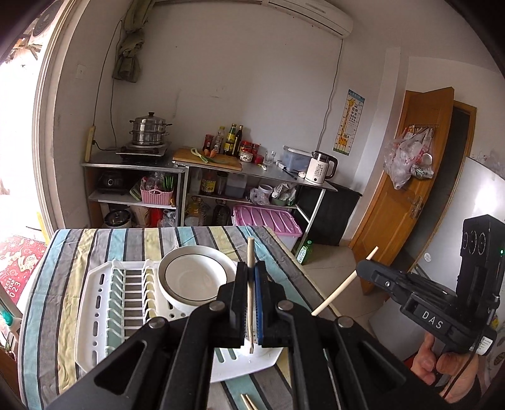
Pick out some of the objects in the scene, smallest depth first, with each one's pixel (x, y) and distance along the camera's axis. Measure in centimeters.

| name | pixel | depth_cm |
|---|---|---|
| white plastic dish rack | [118, 297] | 30.1 |
| white plate | [189, 277] | 36.2 |
| pink plastic basket | [154, 196] | 113.4 |
| wooden cutting board | [183, 155] | 115.3 |
| white electric kettle | [316, 172] | 132.1 |
| white plastic bag | [169, 219] | 137.8 |
| clear plastic container | [196, 174] | 143.9 |
| green bottle | [228, 145] | 147.8 |
| clear plastic container | [297, 160] | 148.6 |
| clear plastic container | [236, 184] | 155.9 |
| pink storage box | [282, 223] | 156.4 |
| green bottle | [306, 249] | 159.2 |
| white plastic bag | [257, 196] | 163.9 |

